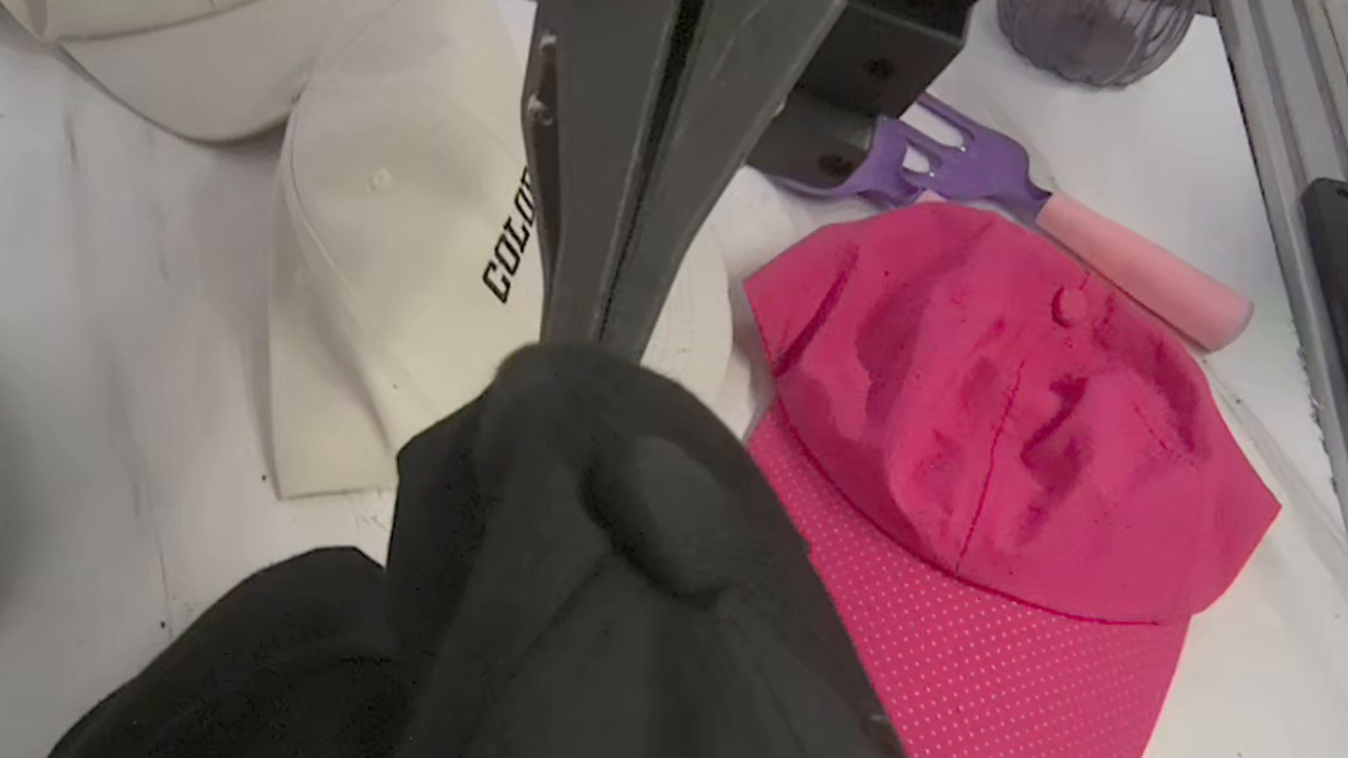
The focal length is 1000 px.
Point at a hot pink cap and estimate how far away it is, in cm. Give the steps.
Position in the image: (994, 448)
Edges: (878, 217), (1149, 736)
Apparent span = √((1149 − 878)² + (736 − 217)²) = 585 px
Physical span ≈ 21.7 cm
Depth = focal length × physical span ÷ apparent span = 1000 × 21.7 ÷ 585 = 37.1 cm
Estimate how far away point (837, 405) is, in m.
0.391
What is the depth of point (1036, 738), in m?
0.344
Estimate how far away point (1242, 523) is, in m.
0.383
